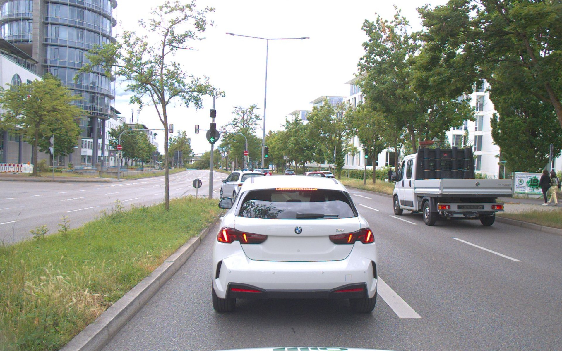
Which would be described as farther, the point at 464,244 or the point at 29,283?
the point at 464,244

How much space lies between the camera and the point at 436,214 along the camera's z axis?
13772 millimetres

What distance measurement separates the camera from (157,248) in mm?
8121

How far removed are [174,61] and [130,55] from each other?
1.69 meters

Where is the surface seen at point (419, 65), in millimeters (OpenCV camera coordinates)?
(5150, -3925, 18136)

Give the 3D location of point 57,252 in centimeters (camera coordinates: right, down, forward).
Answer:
(-347, 116, 718)

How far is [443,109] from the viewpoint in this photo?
1232 inches

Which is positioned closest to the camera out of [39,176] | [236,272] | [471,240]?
[236,272]

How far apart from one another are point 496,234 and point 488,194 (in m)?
1.07

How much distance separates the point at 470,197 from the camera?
12583 millimetres

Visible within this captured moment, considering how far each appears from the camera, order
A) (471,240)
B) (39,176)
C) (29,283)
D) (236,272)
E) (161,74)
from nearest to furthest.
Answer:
(236,272)
(29,283)
(471,240)
(161,74)
(39,176)

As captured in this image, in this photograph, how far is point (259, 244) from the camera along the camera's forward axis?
183 inches

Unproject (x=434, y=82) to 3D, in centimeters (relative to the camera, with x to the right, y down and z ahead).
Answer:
(530, -307, 1683)

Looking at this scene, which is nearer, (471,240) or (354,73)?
(471,240)

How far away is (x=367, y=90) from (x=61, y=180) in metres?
33.4

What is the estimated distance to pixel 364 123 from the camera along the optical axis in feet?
121

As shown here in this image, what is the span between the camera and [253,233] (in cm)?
459

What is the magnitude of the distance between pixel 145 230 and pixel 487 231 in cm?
895

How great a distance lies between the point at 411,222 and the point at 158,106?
8481 millimetres

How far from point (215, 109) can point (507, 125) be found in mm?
20001

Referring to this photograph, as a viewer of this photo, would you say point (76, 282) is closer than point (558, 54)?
Yes

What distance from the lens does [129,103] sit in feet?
48.4

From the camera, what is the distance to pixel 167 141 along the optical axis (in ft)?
45.1
